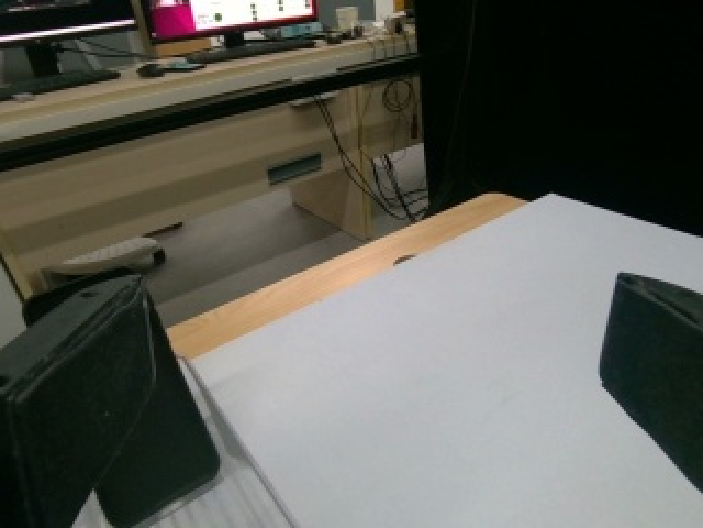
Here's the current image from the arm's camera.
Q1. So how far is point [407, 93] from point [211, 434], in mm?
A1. roughly 1622 millimetres

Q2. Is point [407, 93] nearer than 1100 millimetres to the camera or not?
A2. no

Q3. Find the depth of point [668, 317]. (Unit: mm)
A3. roughly 78 millimetres

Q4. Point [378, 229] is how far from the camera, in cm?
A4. roughly 193.6 centimetres

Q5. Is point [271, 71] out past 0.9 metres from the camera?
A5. yes

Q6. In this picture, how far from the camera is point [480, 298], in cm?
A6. roughly 50.1 centimetres

